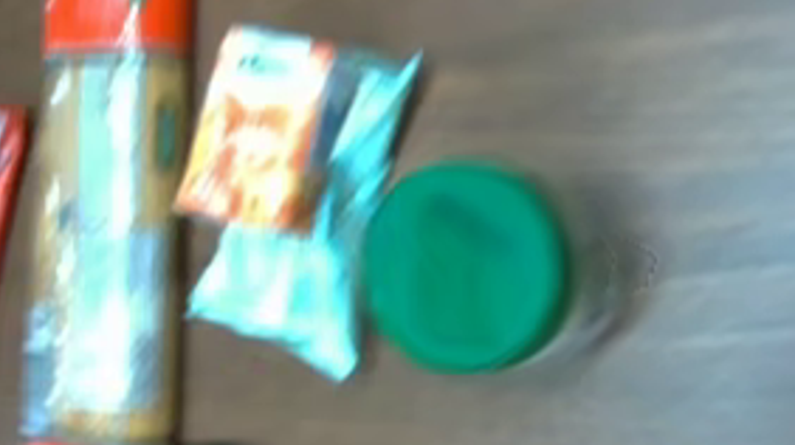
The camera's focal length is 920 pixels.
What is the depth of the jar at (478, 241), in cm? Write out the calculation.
True size ≈ 6.4 cm
Opposite edges: (457, 161), (512, 368)
Size in the image = √((512 - 457)² + (368 - 161)²) = 214 px
Distance = focal length · true size / size in the image = 920 · 6.4 / 214 = 27.5 cm
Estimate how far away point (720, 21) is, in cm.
33.1
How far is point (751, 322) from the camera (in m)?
0.314
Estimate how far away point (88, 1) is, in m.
0.436
